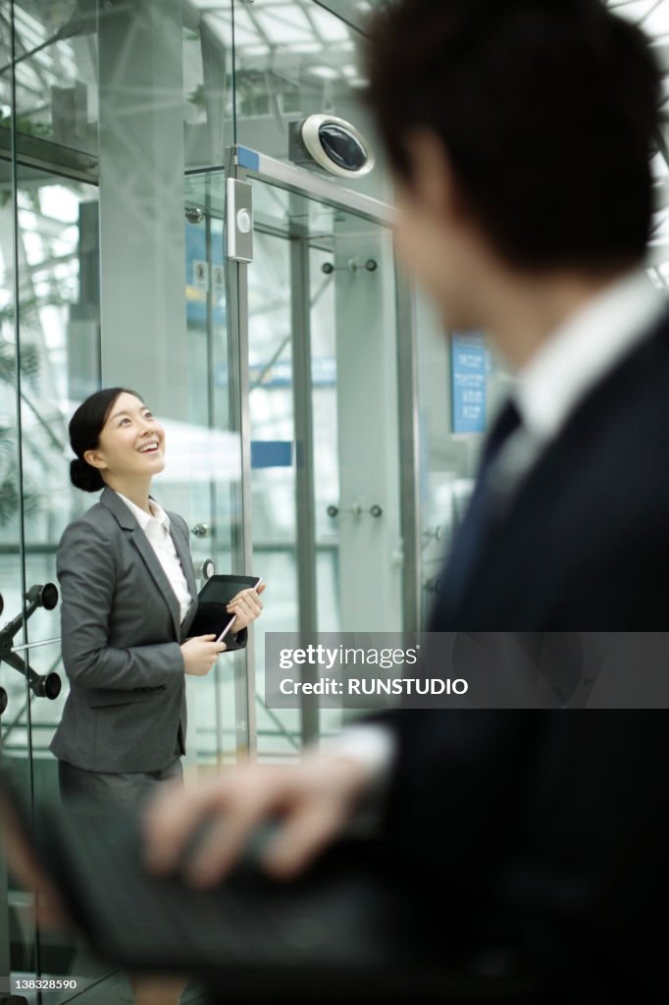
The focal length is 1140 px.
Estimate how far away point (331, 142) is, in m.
3.67
